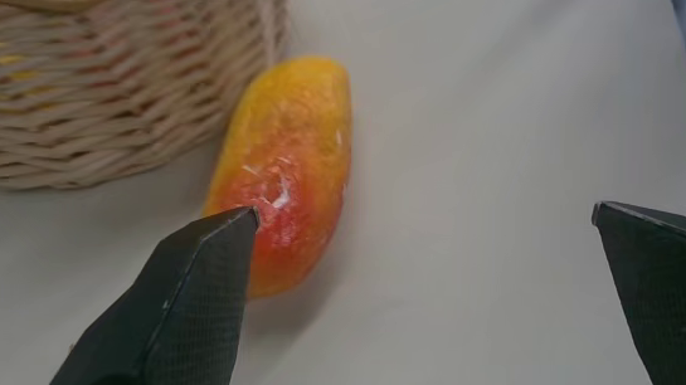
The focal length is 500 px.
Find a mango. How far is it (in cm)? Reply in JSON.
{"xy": [286, 155], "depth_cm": 18.2}
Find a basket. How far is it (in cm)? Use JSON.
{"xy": [101, 76], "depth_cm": 17.1}
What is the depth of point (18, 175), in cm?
19.4
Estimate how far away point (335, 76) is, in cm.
21.4
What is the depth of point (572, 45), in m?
0.268
